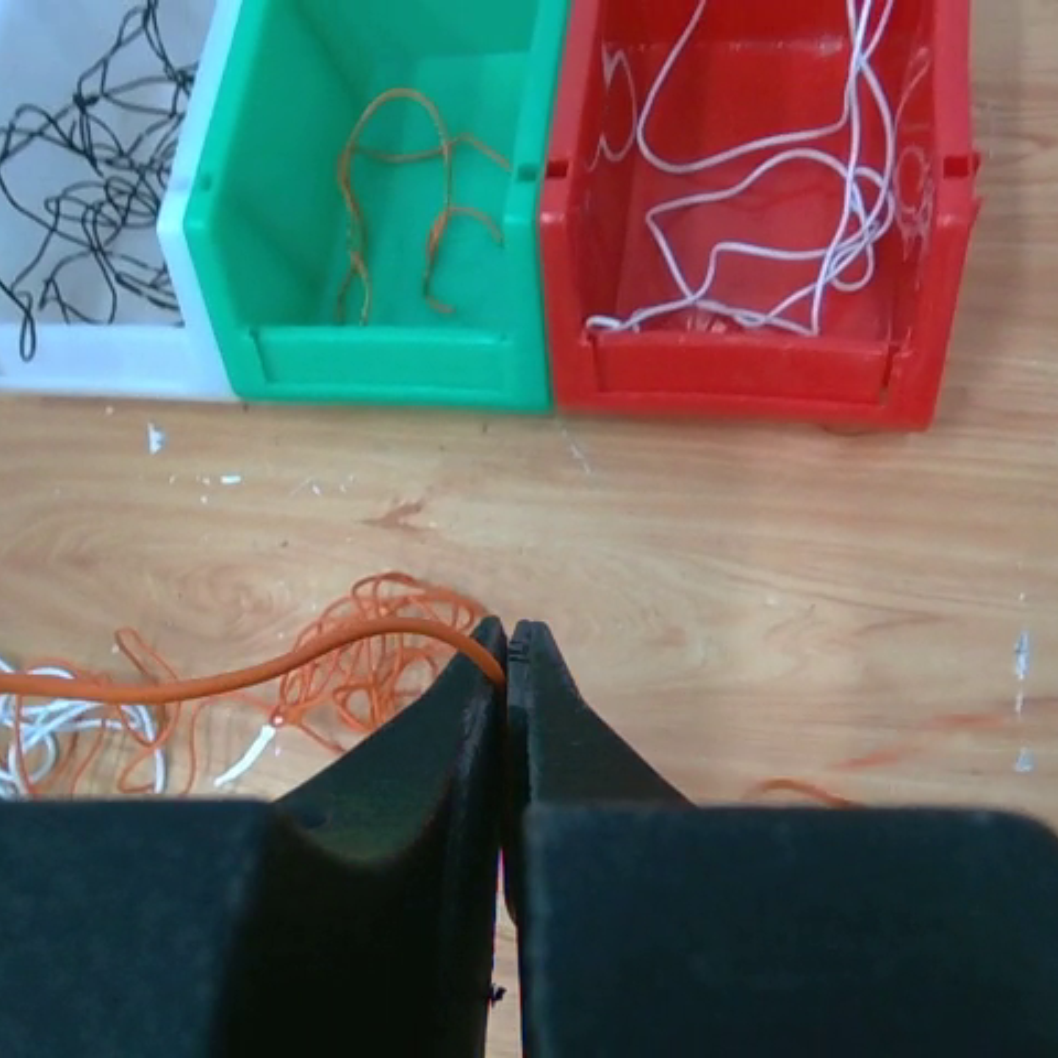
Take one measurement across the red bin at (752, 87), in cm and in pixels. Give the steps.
Actual size ~ 12.0 cm
Opposite edges: (543, 214), (975, 214)
Size in the image = 975 - 543 = 432 px
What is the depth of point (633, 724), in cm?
31.4
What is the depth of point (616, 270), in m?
0.341
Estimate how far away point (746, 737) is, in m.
0.305
